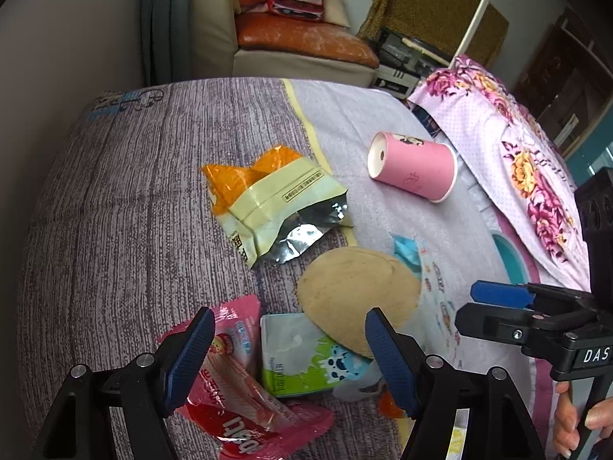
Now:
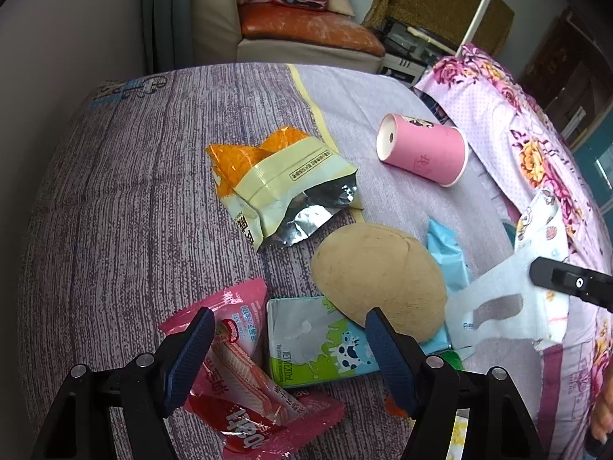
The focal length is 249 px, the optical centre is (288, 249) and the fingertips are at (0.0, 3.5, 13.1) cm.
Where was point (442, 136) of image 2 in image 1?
[431, 154]
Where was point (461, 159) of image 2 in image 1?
[450, 176]
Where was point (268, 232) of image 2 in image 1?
[261, 251]
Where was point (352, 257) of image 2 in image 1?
[338, 281]
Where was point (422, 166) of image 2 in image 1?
[411, 183]
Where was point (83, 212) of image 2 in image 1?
[82, 225]
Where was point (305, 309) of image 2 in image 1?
[296, 324]
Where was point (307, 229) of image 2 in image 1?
[299, 247]
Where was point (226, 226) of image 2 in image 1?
[221, 243]
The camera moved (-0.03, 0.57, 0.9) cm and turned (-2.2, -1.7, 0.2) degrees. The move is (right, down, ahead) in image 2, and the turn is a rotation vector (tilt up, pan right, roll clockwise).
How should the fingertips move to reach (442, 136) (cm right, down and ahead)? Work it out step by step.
In image 1: (431, 154)
Lens distortion: too large to triangulate
Depth by eye: about 19.6 cm
Right of the camera: about 15.6 cm
Down from the camera: about -11.4 cm
From the fingertips = (right, down, depth) - fingertips = (15.6, -11.4, 19.6) - (0.0, 3.5, 13.1) = (15.6, -14.9, 6.5) cm
Would the fingertips close on that exact spot? no
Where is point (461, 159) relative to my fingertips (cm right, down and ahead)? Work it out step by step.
In image 1: (450, 176)
Lens distortion: too large to triangulate
Depth by eye: about 19.8 cm
Right of the camera: about 17.9 cm
Down from the camera: about -9.2 cm
From the fingertips = (right, down, depth) - fingertips = (17.9, -9.2, 19.8) - (0.0, 3.5, 13.1) = (17.9, -12.7, 6.7) cm
Would the fingertips close on that exact spot? no
